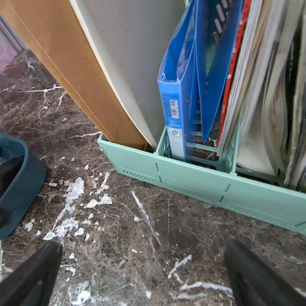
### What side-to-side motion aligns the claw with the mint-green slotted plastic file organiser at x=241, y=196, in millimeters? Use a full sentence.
Seen from the wrist camera, the mint-green slotted plastic file organiser at x=241, y=196 is offset from the fingertips by 110 millimeters to the right.

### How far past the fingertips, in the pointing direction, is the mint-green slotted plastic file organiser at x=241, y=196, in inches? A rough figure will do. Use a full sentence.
To be level with the mint-green slotted plastic file organiser at x=241, y=196, the gripper must still advance 3 inches.

